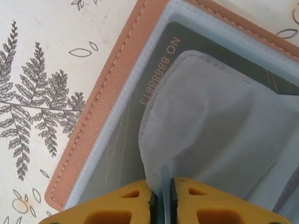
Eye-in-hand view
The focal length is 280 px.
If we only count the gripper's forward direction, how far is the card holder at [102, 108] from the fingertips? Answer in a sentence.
Moving straight along its axis, the tool tip reaches the level of the card holder at [102, 108] after 2.8 centimetres.

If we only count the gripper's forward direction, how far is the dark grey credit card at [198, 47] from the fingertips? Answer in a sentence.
Moving straight along its axis, the tool tip reaches the level of the dark grey credit card at [198, 47] after 2.6 centimetres.

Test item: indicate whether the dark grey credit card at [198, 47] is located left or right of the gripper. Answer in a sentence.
Relative to the end effector, the dark grey credit card at [198, 47] falls on the right.

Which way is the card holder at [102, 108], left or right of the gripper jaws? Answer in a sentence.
The side of the gripper that the card holder at [102, 108] is on is the left.

